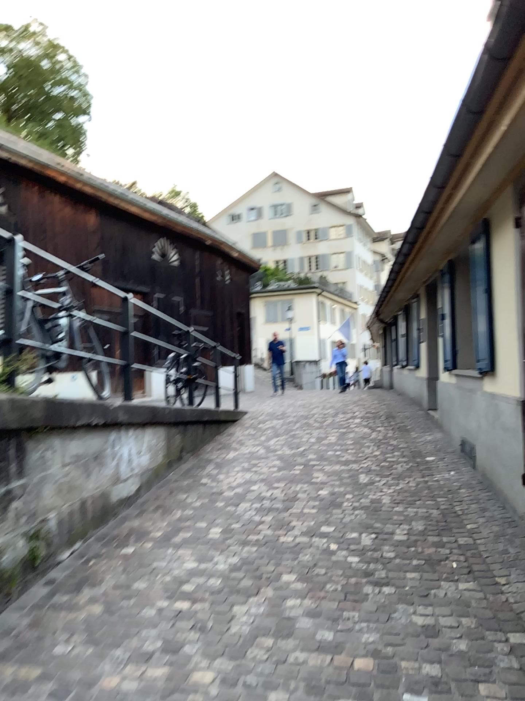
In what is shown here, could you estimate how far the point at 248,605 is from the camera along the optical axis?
3.02 meters

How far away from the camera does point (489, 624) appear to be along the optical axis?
9.10ft

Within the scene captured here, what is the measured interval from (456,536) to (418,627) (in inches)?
48.6

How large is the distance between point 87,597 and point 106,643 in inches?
20.1

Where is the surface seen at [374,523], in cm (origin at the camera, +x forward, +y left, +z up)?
(418, -81, -129)

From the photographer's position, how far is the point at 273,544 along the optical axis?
382 centimetres

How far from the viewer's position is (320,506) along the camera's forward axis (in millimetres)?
4609

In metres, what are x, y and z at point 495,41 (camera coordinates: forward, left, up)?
(2.64, -1.06, 1.37)

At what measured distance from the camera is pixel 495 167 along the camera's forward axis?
376 cm

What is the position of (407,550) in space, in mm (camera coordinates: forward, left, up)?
(3664, -919, -1303)

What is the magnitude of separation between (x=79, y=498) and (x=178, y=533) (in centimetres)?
72

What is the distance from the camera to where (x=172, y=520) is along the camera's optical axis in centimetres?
439

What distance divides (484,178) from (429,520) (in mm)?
2435

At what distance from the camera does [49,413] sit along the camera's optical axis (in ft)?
11.7

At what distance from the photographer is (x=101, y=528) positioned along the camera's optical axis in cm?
426

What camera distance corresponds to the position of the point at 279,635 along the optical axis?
107 inches
